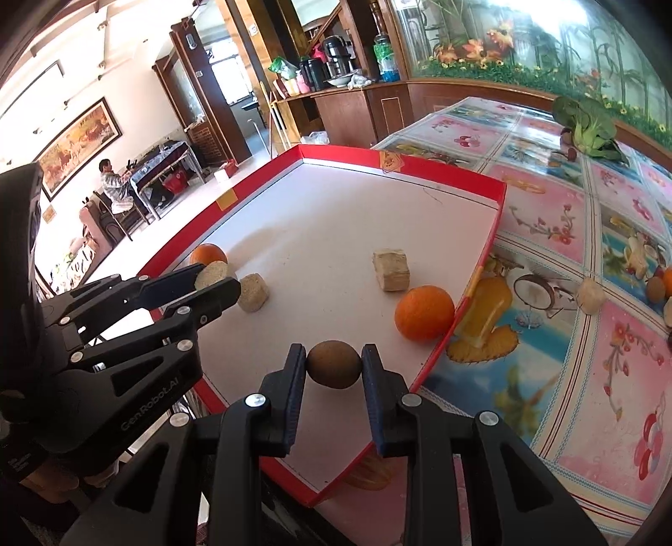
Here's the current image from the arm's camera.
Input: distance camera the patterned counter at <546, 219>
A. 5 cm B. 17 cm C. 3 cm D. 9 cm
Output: B.
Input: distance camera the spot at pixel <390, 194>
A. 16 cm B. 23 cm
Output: B.
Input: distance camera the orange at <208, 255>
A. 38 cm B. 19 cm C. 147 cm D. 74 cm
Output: B.
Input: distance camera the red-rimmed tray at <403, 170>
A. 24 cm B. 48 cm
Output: A.
